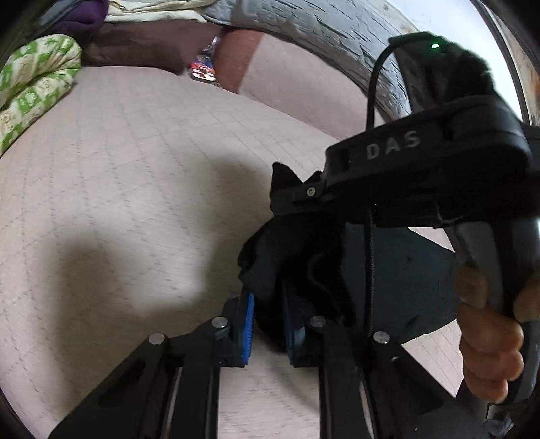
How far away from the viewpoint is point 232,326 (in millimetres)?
81

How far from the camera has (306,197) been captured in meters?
0.123

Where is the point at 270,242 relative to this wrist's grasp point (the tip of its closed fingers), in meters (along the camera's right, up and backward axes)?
(0.001, 0.025, -0.004)

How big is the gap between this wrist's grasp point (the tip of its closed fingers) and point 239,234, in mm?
62

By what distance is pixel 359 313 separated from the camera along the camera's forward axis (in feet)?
0.561

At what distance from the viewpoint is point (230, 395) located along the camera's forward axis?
97mm

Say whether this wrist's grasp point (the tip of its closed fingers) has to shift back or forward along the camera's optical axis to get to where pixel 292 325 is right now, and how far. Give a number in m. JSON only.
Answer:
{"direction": "back", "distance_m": 0.051}

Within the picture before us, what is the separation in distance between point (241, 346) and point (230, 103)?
0.401 meters

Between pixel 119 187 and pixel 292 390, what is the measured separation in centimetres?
21.5

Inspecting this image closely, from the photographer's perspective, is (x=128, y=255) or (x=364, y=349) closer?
(x=364, y=349)

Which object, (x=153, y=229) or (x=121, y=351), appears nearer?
(x=121, y=351)

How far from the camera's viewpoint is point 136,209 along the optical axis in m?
0.144

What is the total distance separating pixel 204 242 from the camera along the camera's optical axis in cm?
15.9

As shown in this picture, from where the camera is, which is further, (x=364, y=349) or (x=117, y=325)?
(x=117, y=325)

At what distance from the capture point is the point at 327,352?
6.1 centimetres

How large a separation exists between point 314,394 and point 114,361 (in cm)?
14.0

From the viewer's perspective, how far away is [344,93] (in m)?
0.446

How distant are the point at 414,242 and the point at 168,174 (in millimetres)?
406

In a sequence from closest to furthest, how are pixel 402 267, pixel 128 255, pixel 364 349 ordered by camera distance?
pixel 364 349
pixel 128 255
pixel 402 267

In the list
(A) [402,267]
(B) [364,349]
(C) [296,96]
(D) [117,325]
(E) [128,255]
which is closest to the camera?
(B) [364,349]

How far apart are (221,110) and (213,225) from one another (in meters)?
0.245

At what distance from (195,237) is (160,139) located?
0.136 m

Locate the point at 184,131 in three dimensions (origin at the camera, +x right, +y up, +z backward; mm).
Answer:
(-107, 122, -230)

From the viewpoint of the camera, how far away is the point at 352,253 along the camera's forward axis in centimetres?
21.5

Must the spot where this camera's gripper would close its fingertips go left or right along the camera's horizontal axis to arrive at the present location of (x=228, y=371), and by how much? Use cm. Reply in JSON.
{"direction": "left", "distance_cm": 2.5}

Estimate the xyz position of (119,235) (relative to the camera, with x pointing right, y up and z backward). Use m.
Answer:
(-0.111, -0.006, -0.126)

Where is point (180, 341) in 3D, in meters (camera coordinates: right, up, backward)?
(-0.035, -0.045, -0.068)
